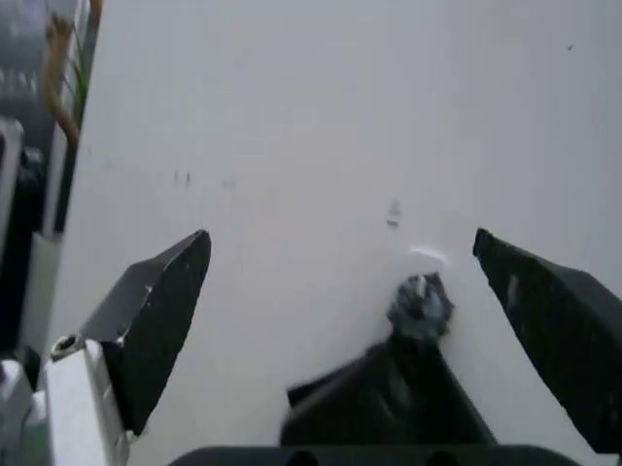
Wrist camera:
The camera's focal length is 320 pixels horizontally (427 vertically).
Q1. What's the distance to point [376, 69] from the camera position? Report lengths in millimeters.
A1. ~468 millimeters

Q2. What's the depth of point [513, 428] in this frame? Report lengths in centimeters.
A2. ~36.3 centimeters

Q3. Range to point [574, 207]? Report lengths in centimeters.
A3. ~36.1 centimeters

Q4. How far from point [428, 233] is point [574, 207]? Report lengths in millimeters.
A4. ~162 millimeters

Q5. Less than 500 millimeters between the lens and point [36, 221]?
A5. No

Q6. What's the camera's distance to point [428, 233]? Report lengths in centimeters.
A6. ~42.1 centimeters

